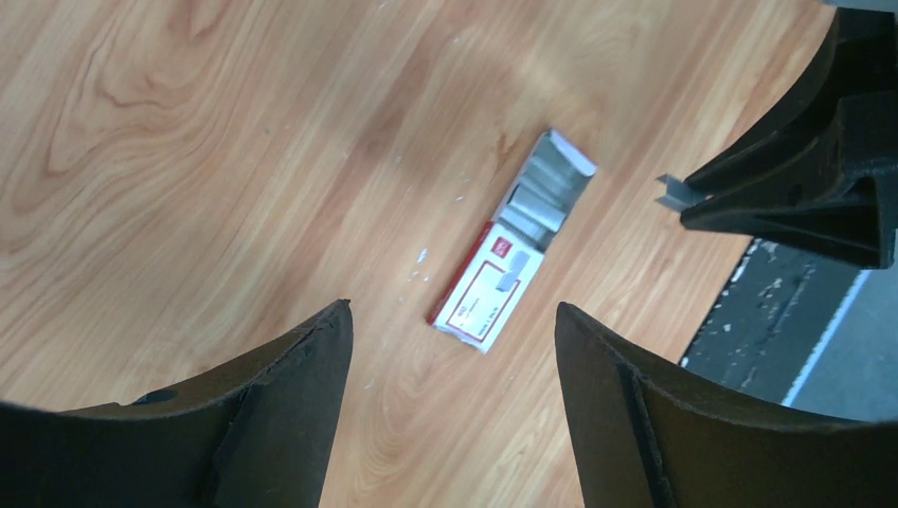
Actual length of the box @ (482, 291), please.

12.7 centimeters

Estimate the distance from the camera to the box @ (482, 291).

25.9 centimeters

